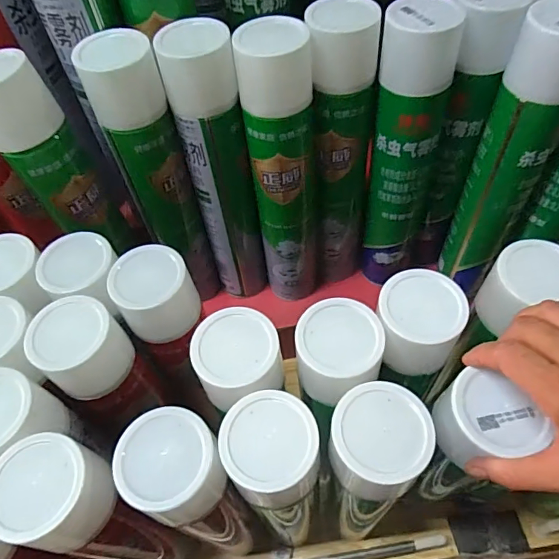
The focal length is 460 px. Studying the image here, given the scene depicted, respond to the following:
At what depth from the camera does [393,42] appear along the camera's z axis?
38.1cm

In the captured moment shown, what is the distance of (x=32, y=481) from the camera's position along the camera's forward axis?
0.932 feet

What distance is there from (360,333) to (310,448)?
88 millimetres

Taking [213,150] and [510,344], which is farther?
[213,150]

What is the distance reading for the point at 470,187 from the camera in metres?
0.494

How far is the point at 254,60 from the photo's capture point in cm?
36.9

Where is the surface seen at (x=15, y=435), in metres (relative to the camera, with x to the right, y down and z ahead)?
(-0.174, 0.103, 0.302)

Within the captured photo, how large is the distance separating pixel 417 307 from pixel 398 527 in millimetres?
373

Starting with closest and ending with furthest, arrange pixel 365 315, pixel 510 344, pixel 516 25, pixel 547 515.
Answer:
pixel 510 344 → pixel 365 315 → pixel 516 25 → pixel 547 515

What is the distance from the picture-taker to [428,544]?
0.525m

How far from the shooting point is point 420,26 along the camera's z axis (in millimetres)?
368

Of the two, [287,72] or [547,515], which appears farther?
[547,515]

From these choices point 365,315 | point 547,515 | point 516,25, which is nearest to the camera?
point 365,315

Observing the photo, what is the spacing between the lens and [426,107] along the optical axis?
414mm

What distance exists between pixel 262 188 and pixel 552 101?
265 millimetres

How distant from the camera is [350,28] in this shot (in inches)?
14.68

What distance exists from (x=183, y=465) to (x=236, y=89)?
305mm

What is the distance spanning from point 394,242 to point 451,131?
15.3 cm

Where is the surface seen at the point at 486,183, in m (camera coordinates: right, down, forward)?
(0.210, -0.098, 0.467)

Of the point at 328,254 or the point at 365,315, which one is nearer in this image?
the point at 365,315

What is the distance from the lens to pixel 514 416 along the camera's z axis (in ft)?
0.934

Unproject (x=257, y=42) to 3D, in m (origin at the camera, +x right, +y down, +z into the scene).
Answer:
(-0.018, -0.192, 0.371)

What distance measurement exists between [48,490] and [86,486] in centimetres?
2.2
